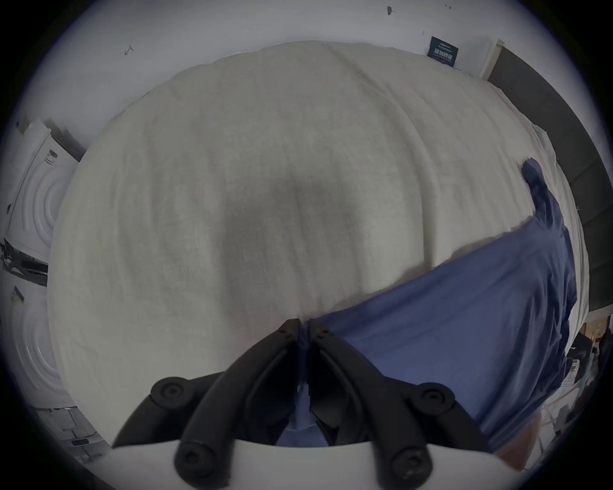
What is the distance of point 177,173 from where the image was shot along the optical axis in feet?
0.505

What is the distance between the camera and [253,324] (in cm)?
11.1

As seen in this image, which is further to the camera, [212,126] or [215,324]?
[212,126]

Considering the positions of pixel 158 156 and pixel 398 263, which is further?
pixel 158 156

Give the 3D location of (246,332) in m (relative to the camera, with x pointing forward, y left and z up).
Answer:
(0.109, 0.041, -0.059)

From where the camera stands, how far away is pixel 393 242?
122mm

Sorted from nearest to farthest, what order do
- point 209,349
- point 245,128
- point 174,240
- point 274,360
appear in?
point 274,360
point 209,349
point 174,240
point 245,128

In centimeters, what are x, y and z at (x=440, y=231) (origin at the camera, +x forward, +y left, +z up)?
(12.2, -10.9, 1.2)

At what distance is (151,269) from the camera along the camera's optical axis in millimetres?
125

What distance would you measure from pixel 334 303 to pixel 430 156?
172 mm

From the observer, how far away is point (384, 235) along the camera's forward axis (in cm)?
12.3

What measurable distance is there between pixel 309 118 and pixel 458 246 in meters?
0.192

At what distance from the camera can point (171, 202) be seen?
14.3 cm

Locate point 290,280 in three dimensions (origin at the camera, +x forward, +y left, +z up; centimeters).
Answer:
(11.8, 1.1, -2.3)

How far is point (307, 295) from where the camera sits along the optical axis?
0.115 meters

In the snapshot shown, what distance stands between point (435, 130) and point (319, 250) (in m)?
0.212

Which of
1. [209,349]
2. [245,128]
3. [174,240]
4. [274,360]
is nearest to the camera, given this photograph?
[274,360]

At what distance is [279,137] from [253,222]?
9.4 cm

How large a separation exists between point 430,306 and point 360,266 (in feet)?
0.228

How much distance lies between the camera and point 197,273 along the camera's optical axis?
0.401ft

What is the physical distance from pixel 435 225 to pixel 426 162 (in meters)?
0.069

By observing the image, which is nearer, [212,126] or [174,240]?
[174,240]

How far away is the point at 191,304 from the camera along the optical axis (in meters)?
0.116
